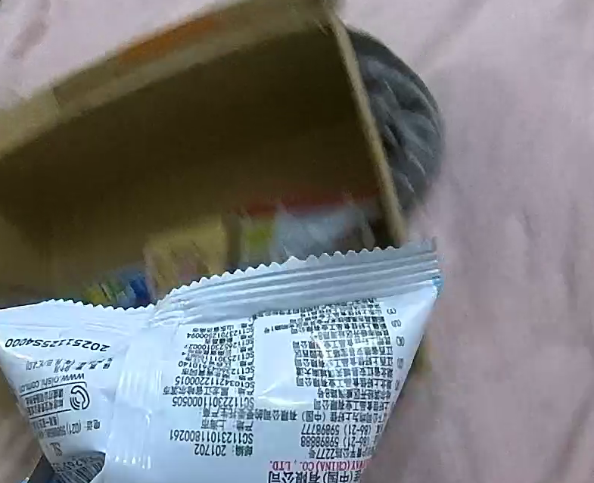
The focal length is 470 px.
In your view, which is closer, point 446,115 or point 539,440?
point 539,440

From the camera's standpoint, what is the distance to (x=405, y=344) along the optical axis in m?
0.09

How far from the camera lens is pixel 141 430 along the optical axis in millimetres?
75

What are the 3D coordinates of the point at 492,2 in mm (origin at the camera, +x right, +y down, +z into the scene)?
(213, -251, 407)

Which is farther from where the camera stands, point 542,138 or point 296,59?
point 542,138

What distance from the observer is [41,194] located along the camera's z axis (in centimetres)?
32.9

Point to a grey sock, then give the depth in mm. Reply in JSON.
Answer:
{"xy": [407, 119], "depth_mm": 315}

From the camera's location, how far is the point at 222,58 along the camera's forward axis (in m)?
0.24

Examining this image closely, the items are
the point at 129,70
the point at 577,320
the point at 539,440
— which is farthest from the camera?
the point at 129,70

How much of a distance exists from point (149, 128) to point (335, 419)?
25.6 centimetres

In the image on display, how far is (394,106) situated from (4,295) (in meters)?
0.31

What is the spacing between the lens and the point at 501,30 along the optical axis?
381 millimetres

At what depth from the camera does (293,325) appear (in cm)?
8.7

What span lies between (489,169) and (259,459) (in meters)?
0.29

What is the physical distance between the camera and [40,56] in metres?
0.59

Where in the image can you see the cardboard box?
(355,91)

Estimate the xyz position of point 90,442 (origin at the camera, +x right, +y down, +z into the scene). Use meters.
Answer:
(-0.038, 0.037, 0.075)

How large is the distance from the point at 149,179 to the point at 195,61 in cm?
13.2

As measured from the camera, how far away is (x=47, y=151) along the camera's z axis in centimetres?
28.0
